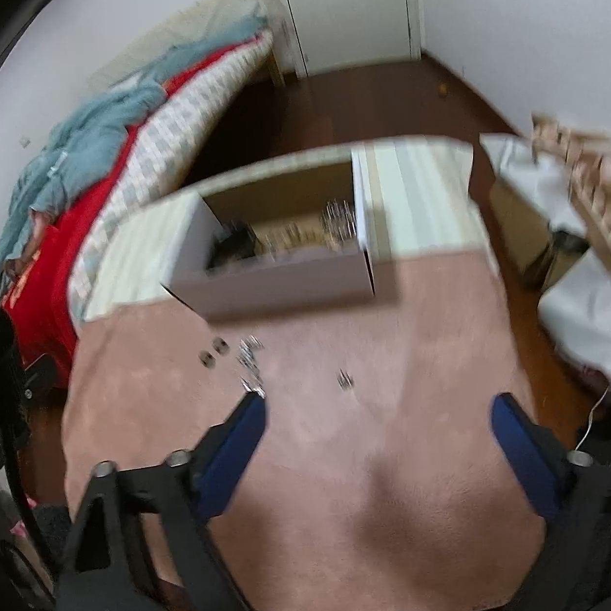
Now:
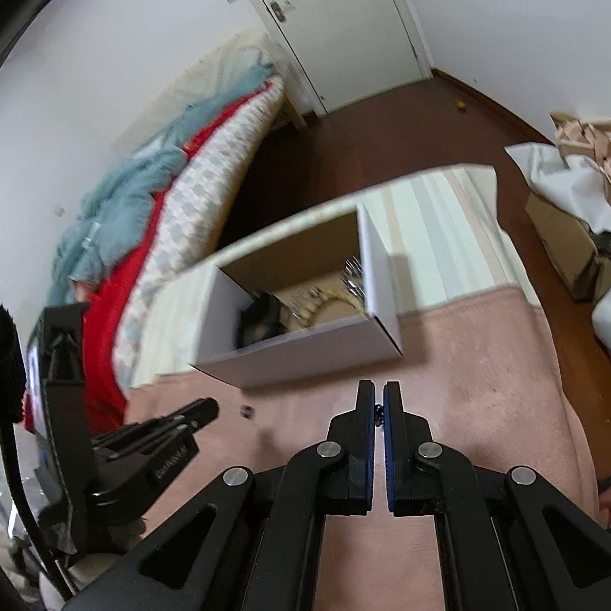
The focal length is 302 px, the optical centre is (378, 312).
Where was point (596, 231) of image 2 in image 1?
[553, 226]
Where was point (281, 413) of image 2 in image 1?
[247, 344]
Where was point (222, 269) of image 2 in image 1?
[204, 198]
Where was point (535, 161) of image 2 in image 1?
[506, 152]
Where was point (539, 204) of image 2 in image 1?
[502, 193]
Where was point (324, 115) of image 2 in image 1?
[303, 77]
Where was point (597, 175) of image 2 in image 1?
[564, 177]
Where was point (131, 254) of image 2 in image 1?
[96, 185]
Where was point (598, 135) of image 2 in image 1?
[574, 141]
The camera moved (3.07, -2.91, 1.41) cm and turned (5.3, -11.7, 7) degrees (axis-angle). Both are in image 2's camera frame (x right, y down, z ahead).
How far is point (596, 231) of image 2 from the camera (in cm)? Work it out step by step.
Match in image 1: (553, 226)
Lens distortion: too large to triangulate
Depth ≈ 49.9 cm
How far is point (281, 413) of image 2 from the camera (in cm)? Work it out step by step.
Match in image 1: (247, 344)
Lens distortion: too large to triangulate
Depth ≈ 25.9 cm
